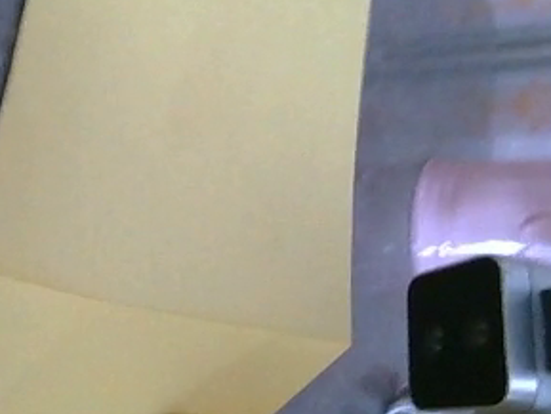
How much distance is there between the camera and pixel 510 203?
47.0cm

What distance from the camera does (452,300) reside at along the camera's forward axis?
0.23 meters

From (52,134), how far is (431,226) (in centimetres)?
35.0

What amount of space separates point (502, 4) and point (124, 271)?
66.8cm

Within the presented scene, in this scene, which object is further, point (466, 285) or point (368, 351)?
point (368, 351)

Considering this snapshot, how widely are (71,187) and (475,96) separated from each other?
0.55 metres

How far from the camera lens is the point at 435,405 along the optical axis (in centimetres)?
22.3

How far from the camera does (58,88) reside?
0.17 meters

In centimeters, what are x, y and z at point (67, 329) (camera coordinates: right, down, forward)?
(-4.8, 2.8, 16.8)

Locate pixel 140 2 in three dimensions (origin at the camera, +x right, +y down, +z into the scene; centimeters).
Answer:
(-3.4, -5.1, 18.4)

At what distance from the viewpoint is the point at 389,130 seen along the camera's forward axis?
17.29 inches

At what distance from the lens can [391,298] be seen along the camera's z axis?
0.45 meters

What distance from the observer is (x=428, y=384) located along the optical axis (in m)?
0.23

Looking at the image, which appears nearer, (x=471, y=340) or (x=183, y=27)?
(x=183, y=27)

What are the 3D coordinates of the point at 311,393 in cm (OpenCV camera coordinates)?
(1.5, 8.2, 33.5)

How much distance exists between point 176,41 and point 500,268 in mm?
105

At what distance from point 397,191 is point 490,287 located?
24.3 cm

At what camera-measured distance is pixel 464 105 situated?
0.63 metres

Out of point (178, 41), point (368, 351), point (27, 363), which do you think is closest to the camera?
point (27, 363)

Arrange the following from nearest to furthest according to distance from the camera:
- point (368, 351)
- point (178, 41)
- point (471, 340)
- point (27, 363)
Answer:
point (27, 363) → point (178, 41) → point (471, 340) → point (368, 351)

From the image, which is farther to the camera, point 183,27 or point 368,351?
point 368,351

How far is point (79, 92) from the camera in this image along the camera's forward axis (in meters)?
0.17
